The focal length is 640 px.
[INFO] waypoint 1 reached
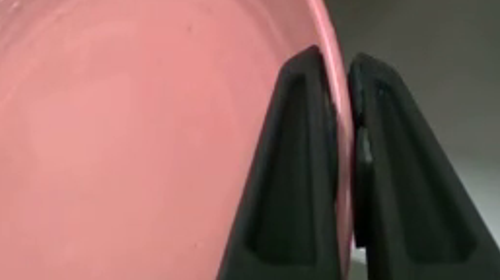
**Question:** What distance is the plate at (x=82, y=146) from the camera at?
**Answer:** About 6.7 in

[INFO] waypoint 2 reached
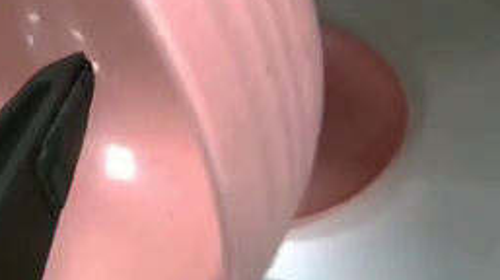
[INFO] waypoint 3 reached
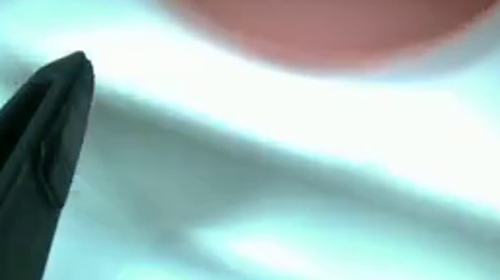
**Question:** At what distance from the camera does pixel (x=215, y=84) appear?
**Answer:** About 9.5 in

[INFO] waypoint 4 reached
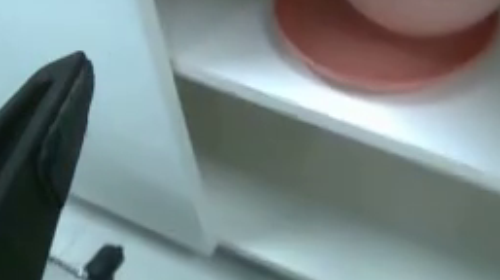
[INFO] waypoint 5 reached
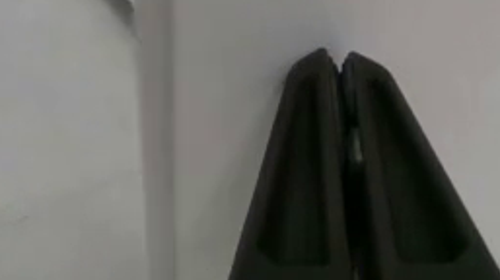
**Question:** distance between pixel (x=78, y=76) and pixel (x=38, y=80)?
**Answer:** About 2.7 in

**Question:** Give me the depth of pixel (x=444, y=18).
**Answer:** About 5.5 in

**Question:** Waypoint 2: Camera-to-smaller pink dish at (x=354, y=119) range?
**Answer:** About 15.0 in

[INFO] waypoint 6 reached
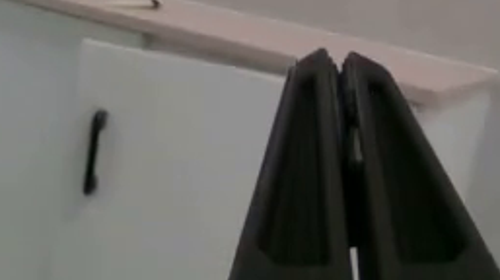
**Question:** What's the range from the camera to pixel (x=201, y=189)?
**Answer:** About 34.9 in

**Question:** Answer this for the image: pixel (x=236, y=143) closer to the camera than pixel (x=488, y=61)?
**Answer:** Yes

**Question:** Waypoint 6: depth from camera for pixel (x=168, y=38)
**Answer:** About 35.8 in

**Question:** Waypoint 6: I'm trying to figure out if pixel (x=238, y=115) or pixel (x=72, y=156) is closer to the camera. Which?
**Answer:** Pixel (x=238, y=115)

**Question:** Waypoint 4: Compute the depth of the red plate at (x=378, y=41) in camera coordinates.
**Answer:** About 17.0 in

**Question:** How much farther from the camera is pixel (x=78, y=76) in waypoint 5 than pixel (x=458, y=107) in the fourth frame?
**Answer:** 28.4 in

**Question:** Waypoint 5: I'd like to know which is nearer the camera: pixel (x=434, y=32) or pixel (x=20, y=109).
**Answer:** Pixel (x=434, y=32)

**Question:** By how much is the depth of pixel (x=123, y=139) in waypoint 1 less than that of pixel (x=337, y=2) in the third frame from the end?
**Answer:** 11.5 in

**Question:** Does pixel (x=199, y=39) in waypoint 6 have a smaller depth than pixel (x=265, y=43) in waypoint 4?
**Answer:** No

